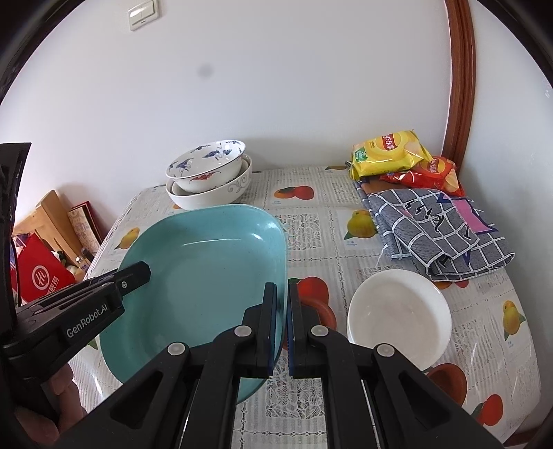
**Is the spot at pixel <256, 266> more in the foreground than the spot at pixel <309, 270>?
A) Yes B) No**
A

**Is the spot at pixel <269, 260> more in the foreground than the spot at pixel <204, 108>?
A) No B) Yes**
B

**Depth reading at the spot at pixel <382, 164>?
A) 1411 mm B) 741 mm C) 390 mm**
C

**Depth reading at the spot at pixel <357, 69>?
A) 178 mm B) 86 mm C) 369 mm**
C

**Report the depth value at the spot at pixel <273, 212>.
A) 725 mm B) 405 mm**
B

